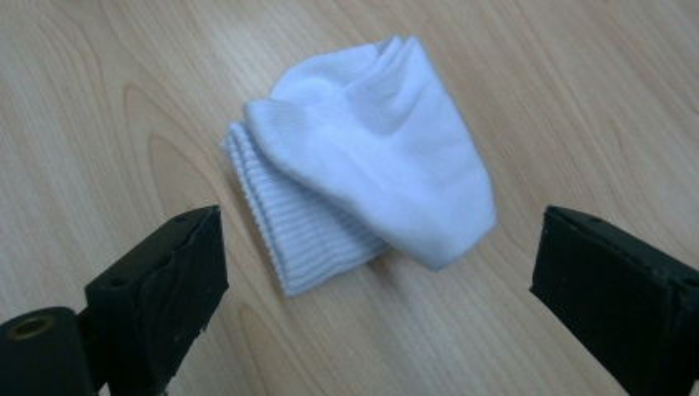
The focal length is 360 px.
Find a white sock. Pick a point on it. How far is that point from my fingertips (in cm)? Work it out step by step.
Where the fingertips would meet: pixel (377, 218), depth ≈ 11.2 cm
White sock: pixel (368, 139), depth ≈ 15.0 cm
Ahead = object depth − fingertip depth = 15.0 − 11.2 = 3.8 cm
Right of the fingertips ≈ -0.1 cm
Down from the fingertips ≈ -3.1 cm
Distance = √(ahead² + right² + down²) = √(3.8² + (-0.1)² + (-3.1)²) = 4.9 cm
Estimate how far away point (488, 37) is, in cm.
21.3
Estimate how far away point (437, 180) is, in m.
0.147
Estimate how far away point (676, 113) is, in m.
0.223
